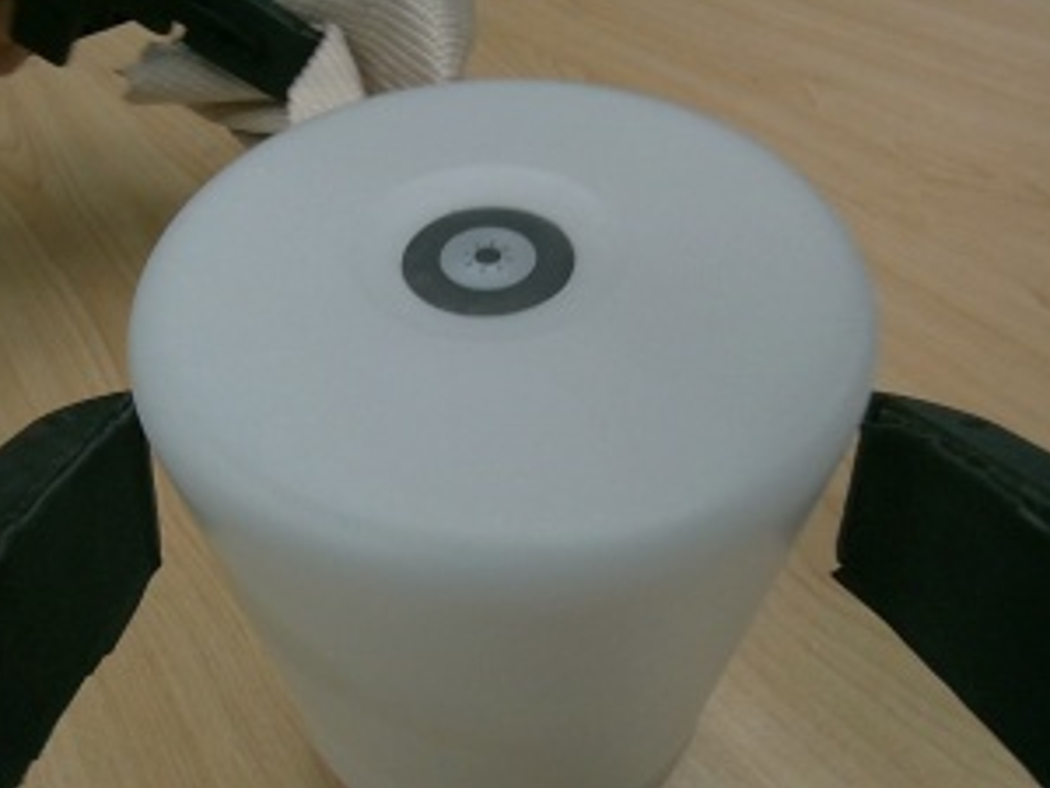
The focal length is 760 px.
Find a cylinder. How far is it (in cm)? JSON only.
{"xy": [495, 386], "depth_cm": 6.5}
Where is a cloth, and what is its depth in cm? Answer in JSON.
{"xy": [390, 22], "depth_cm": 22.1}
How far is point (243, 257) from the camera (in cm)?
7.7
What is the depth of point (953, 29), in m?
0.353
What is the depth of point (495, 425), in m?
0.062
